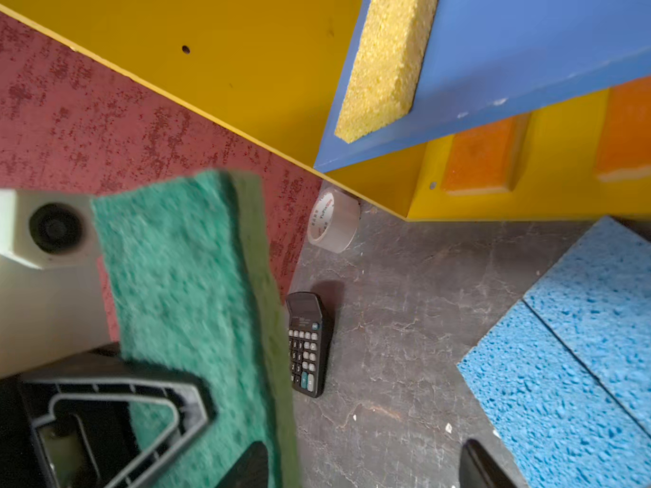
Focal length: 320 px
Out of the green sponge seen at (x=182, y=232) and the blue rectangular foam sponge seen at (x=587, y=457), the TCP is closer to the green sponge.
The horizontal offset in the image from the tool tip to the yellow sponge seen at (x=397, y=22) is 1 inch right.
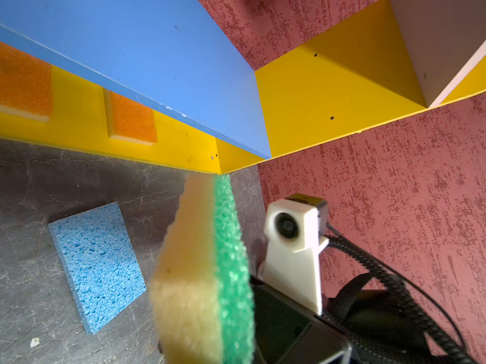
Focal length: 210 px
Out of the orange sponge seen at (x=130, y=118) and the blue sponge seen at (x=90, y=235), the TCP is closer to the blue sponge.
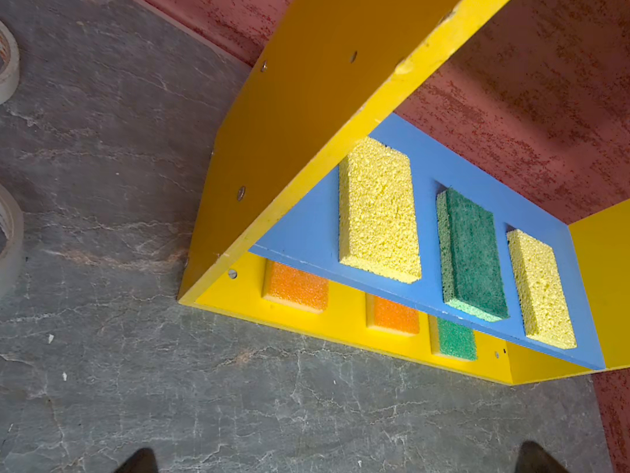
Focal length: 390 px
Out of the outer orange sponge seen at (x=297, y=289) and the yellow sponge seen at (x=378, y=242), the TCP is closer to the yellow sponge.
